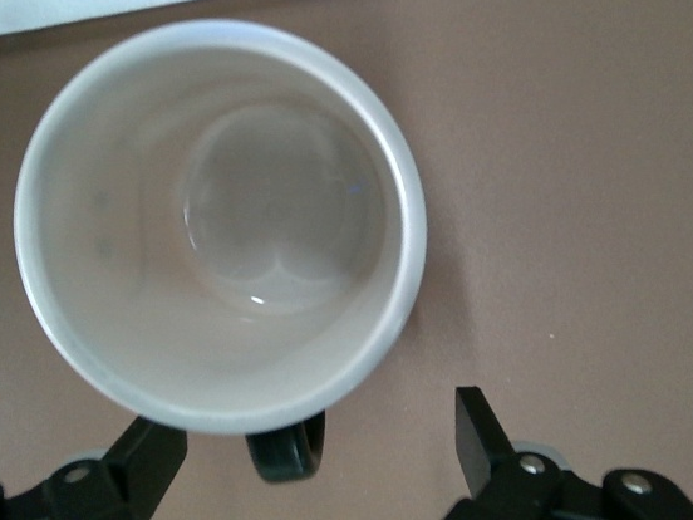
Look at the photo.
the cup width (cm) ... 9.9
measured depth of the cup (cm) ... 19.6
